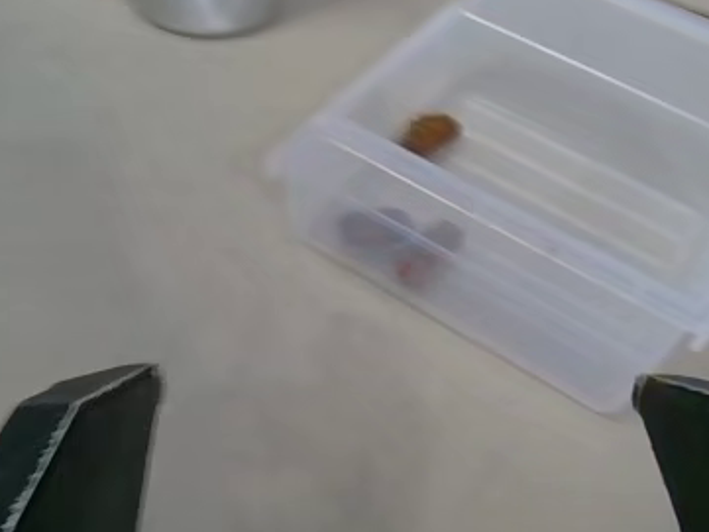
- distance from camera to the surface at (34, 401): 7.6 cm.
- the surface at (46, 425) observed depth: 7.1 cm.
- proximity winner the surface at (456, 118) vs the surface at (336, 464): The surface at (336, 464).
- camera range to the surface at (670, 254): 22.3 cm.
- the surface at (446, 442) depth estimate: 18.0 cm.
